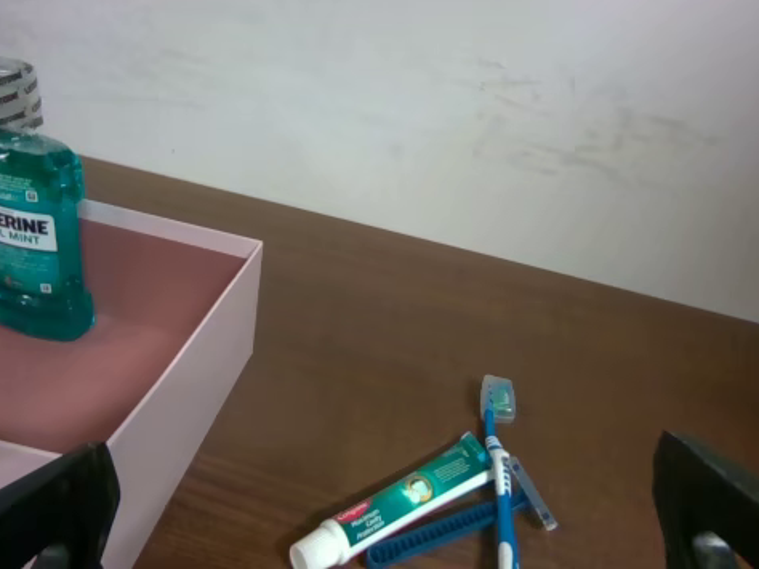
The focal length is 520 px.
camera-to-toothpaste tube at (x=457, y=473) distance: 30.7 centimetres
the blue toothbrush at (x=495, y=391) lateral displacement from the jaws: 9.3 centimetres to the right
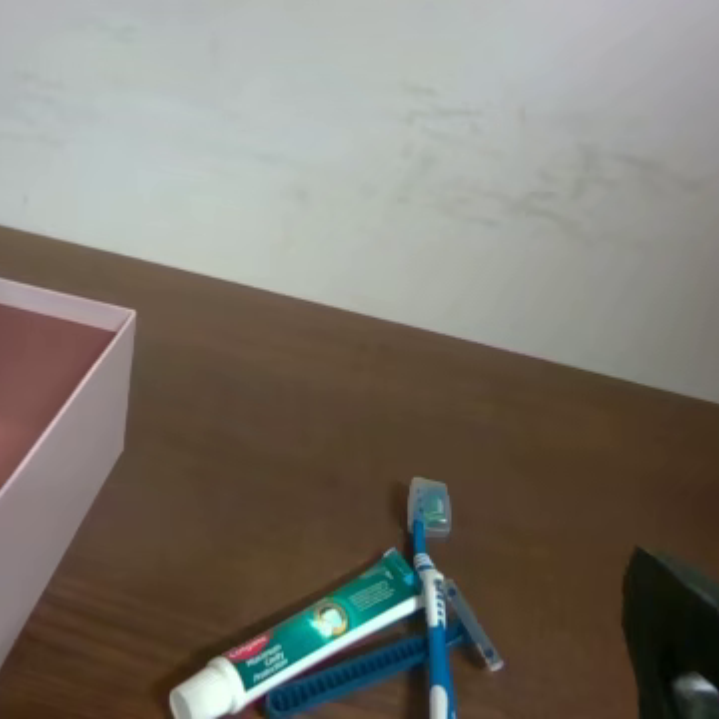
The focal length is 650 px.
camera-to-blue toothbrush at (x=426, y=498) distance: 37.8 centimetres
the blue toothbrush at (x=426, y=498) lateral displacement from the jaws: 9.3 centimetres to the right
